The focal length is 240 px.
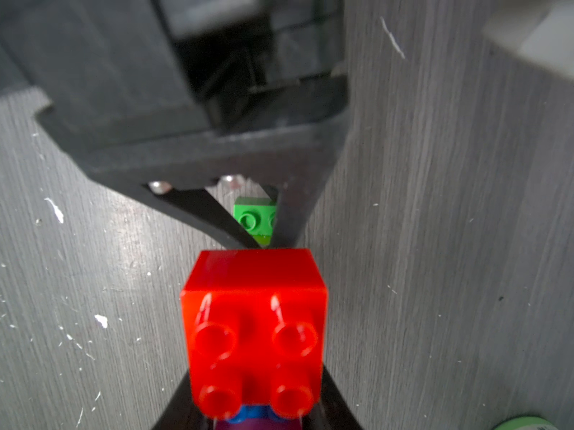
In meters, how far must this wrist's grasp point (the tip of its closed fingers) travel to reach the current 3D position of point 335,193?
0.092

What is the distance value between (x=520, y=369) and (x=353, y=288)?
0.149 metres

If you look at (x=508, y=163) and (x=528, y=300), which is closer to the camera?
(x=508, y=163)

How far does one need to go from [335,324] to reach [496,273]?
0.113 meters

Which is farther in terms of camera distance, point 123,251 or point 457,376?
point 457,376

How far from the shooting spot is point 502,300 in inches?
7.16

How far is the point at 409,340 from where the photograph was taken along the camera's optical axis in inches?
7.19

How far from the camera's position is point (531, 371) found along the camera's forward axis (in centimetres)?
20.0

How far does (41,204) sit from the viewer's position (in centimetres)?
13.5

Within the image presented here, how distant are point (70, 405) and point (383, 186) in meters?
0.274

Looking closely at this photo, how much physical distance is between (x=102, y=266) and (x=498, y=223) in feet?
0.845

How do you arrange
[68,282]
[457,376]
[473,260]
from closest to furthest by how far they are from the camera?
[68,282] < [473,260] < [457,376]

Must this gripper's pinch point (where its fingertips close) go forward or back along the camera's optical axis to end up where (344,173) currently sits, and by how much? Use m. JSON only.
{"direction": "forward", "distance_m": 0.054}

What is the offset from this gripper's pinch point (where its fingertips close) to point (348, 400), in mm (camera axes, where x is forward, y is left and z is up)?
(97, -55, -84)

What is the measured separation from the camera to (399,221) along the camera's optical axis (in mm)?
160

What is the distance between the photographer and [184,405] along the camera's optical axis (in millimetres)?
56

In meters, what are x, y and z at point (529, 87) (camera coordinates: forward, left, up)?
(0.148, -0.135, 0.066)

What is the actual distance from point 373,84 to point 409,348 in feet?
0.559

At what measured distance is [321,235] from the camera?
156 mm

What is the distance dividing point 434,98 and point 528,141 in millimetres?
63

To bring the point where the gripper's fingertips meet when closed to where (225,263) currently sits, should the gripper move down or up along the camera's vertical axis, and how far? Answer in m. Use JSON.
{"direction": "up", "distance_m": 0.039}

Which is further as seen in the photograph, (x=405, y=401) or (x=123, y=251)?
(x=405, y=401)

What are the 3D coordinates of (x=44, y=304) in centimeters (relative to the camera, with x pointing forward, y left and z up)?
(15.0, 16.6, -5.7)

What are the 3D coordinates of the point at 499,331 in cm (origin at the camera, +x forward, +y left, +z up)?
(18.8, -15.2, -7.8)

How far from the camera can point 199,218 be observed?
0.082 meters

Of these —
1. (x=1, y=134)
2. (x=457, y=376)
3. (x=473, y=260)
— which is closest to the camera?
(x=1, y=134)

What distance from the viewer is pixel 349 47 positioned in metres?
0.133
